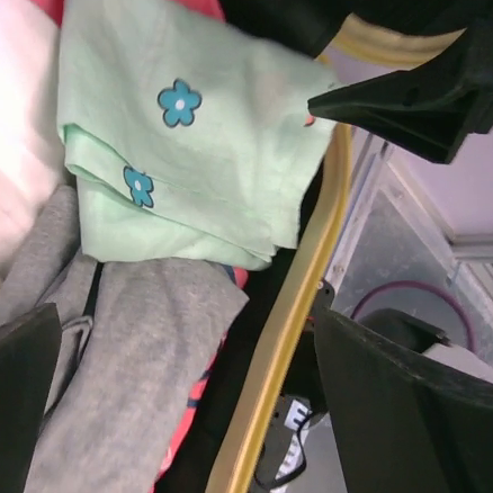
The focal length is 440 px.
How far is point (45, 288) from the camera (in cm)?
20.6
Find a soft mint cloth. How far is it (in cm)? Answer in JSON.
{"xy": [193, 161], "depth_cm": 26.0}
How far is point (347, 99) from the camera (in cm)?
22.4
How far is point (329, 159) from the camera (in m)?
0.34
